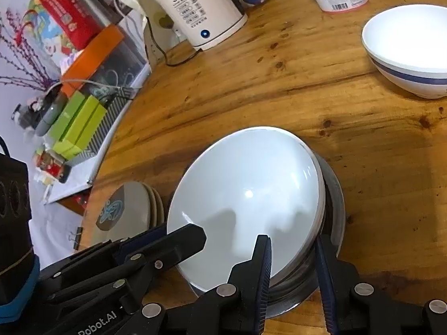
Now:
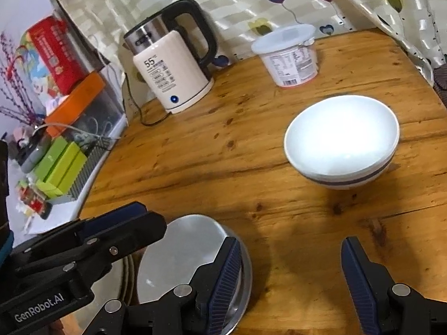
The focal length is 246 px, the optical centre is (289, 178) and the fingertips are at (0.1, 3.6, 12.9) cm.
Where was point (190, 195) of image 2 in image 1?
[233, 120]
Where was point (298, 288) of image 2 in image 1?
[390, 216]
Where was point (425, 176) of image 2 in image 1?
out of view
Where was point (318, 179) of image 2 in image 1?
[411, 74]
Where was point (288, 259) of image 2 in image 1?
[373, 180]
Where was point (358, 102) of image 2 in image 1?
[434, 10]
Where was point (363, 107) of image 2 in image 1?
[440, 15]
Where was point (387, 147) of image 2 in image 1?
out of view
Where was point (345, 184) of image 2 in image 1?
[442, 84]
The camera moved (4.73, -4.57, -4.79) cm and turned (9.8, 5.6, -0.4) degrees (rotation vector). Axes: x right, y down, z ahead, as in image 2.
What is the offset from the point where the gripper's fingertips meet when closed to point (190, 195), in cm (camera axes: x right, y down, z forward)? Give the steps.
Match in image 1: (233, 120)
Lens distortion: too large to triangulate
Depth ≈ 33.5 cm
Right of the camera ≈ -14.3 cm
Down from the camera ≈ 2.4 cm
From the fingertips = (right, down, depth) − fingertips = (-14.3, 2.4, 33.5) − (0.1, 3.6, 12.9) = (-14.4, -1.2, 20.6) cm
Would the fingertips close on that exact spot? no
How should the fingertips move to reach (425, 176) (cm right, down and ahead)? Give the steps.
Match in image 1: out of view, so can't triangulate
Depth ≈ 23.3 cm
Right of the camera ≈ 14.4 cm
Down from the camera ≈ -0.2 cm
From the fingertips = (right, down, depth) − fingertips = (14.4, -0.2, 23.3) − (0.1, 3.6, 12.9) = (14.3, -3.8, 10.4) cm
Would the fingertips close on that exact spot? no
